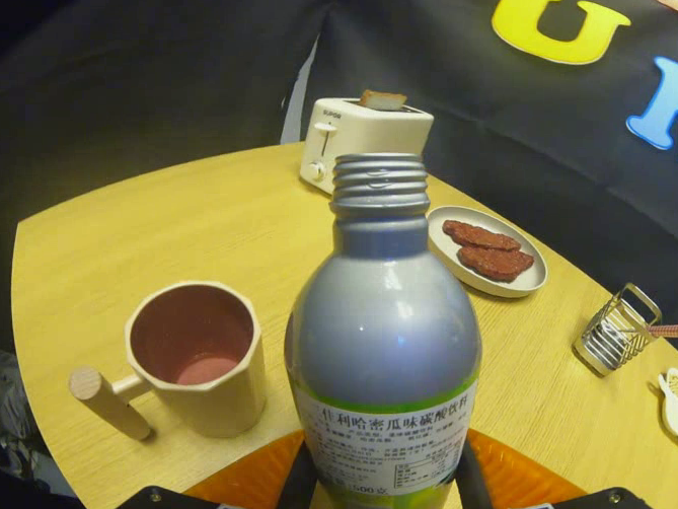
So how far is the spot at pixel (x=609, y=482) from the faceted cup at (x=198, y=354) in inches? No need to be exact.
17 in.
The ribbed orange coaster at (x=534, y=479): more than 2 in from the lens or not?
Yes.
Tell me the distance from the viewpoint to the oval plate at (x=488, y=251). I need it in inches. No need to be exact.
17 in.
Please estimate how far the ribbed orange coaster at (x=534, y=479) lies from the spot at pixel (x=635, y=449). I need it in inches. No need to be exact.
13 in.
